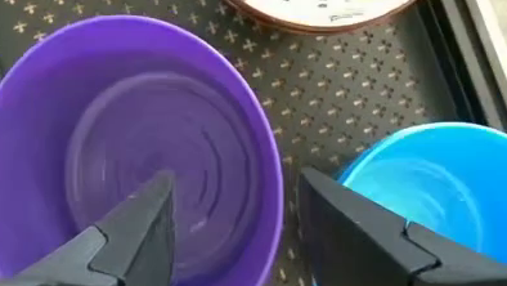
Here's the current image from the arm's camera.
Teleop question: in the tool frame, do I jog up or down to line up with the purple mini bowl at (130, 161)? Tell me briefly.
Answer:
You'd move down.
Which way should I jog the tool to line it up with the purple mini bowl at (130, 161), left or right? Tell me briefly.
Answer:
Left!
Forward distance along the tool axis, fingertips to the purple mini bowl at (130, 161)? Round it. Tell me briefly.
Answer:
9 cm from the fingertips.
